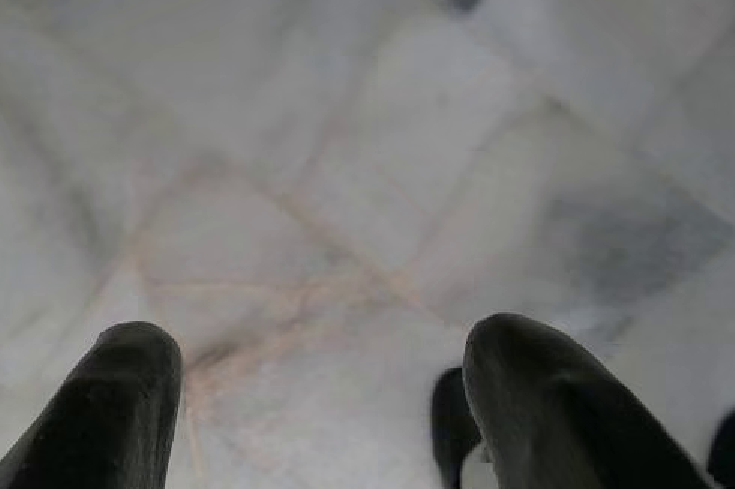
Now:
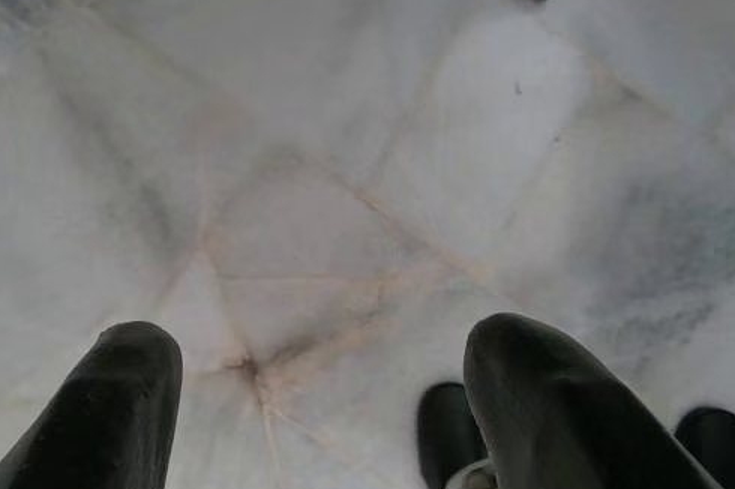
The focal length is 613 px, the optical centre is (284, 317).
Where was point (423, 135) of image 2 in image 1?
[350, 143]
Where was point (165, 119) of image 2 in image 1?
[95, 123]
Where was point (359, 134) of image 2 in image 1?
[286, 141]
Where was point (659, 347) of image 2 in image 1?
hidden
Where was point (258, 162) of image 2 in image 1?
[186, 168]
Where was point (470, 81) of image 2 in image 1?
[398, 90]
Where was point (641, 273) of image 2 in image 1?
[560, 286]
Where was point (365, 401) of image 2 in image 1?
[285, 407]
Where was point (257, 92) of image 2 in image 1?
[188, 97]
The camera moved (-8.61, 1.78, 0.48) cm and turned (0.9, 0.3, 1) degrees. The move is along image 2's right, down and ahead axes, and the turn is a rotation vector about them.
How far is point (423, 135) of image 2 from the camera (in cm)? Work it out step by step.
In image 1: (350, 143)
Lens distortion: small
Corrected for the turn = (350, 143) rotated by (-0.9, -0.3, -1) degrees = (344, 152)
Parallax in x = 344 - 423 = -79 px
Pixels from centre = 344 - 284 = 60 px
Depth = (focal length * move right - pixels from centre * move ahead) / parallax = (613 * (-8.61) - 60 * 0.48) / (-79) = (-5277.93 - 28.8) / (-79) = -5306.73 / (-79) = 67.2 cm
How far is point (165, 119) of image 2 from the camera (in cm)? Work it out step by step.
In image 1: (95, 123)
Lens distortion: small
Corrected for the turn = (95, 123) rotated by (-0.9, -0.3, -1) degrees = (89, 137)
Parallax in x = 89 - 165 = -76 px
Pixels from centre = 89 - 284 = -195 px
Depth = (focal length * move right - pixels from centre * move ahead) / parallax = (613 * (-8.61) - (-195) * 0.48) / (-76) = (-5277.93 - (-93.6)) / (-76) = -5184.33 / (-76) = 68.2 cm
